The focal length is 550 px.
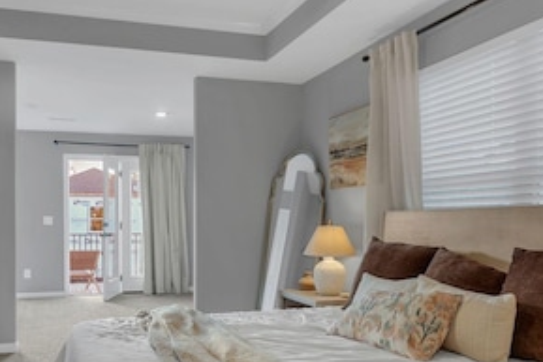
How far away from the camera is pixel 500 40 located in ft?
10.2

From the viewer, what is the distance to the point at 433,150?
3.61 meters

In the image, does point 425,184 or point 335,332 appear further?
point 425,184

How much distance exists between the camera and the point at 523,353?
2107 mm

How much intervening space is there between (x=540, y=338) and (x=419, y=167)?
1655mm

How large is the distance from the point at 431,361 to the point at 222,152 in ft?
10.8

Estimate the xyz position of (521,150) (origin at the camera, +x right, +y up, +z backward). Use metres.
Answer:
(1.26, 0.13, -2.99)

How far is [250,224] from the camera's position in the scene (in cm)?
509

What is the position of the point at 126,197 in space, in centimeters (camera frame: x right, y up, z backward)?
(-219, -27, -812)

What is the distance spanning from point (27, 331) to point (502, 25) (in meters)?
4.77

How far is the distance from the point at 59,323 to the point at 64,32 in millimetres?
3110

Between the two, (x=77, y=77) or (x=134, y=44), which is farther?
(x=77, y=77)

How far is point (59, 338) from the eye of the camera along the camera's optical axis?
4856 mm

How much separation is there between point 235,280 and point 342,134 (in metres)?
1.64

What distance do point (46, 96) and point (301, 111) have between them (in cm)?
271

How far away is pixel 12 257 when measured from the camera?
4.35 metres

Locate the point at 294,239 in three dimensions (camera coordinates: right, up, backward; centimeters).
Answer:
(18, -52, -473)

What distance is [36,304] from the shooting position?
6843 millimetres

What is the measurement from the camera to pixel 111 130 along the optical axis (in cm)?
783

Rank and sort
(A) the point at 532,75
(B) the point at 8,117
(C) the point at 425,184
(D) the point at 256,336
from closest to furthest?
1. (D) the point at 256,336
2. (A) the point at 532,75
3. (C) the point at 425,184
4. (B) the point at 8,117

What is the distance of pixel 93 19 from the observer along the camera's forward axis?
414 centimetres

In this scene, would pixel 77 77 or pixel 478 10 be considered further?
pixel 77 77

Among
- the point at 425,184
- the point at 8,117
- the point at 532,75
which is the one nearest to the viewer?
the point at 532,75
